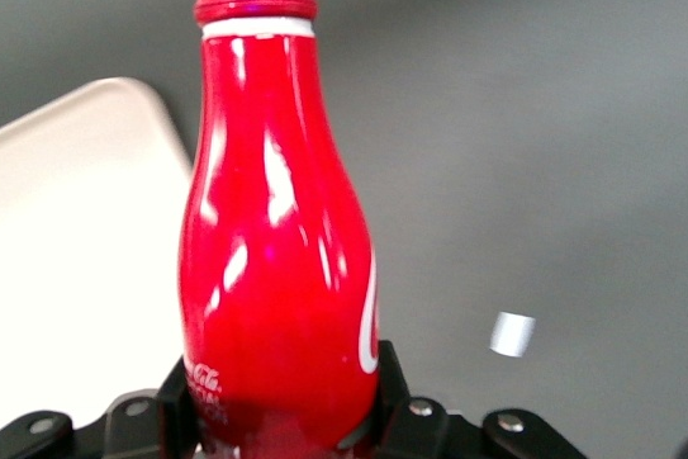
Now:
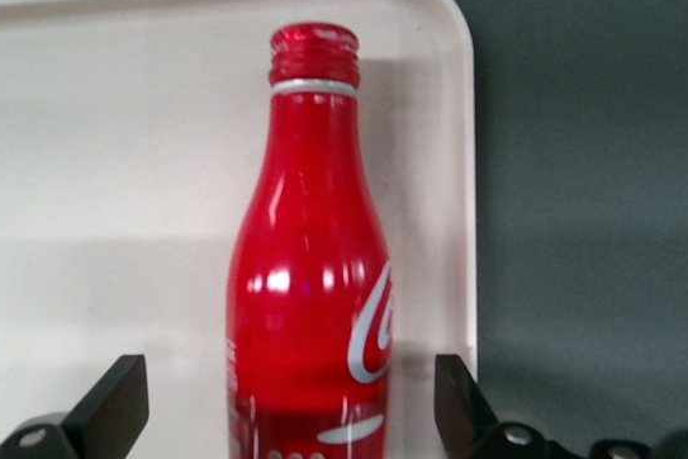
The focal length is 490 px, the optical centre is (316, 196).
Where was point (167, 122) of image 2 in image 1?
[37, 192]
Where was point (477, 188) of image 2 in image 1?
hidden
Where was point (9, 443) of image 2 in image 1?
on the gripper
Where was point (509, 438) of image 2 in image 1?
on the gripper
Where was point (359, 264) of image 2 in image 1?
moved
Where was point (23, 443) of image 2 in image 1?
on the gripper
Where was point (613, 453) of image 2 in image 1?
on the gripper
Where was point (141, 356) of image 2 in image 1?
on the gripper
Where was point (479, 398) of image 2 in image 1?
on the gripper
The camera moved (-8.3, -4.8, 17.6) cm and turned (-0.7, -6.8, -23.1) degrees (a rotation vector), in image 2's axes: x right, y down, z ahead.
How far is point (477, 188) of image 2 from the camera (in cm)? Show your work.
In image 1: hidden, so can't triangulate
Estimated depth ≈ 18.5 cm
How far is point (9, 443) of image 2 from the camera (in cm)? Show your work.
In image 1: it moves with the camera, so can't triangulate
Estimated depth ≈ 9.6 cm
